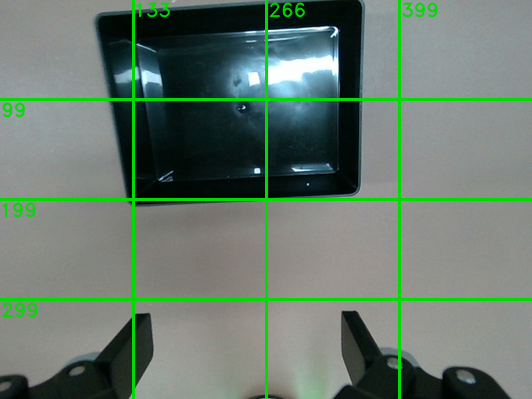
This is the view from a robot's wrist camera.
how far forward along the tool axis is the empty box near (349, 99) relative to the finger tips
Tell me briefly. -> About 0.309 metres, forward only.
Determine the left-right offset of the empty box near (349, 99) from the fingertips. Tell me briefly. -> About 0.129 metres right, I think.
